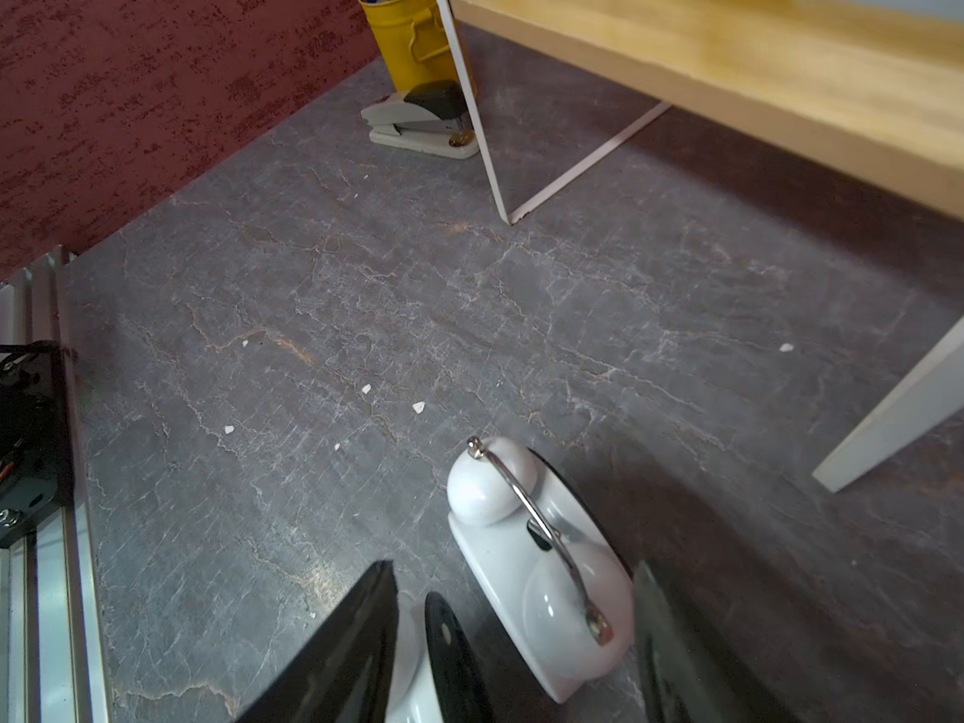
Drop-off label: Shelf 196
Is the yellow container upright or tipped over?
The yellow container is upright.
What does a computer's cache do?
It keeps frequently used data close at hand so it can be accessed faster.
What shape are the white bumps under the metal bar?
Rounded domes
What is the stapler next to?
The stapler is next to the yellow container.
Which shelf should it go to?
Shelf 196
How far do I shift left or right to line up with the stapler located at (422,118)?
left 9.6 cm
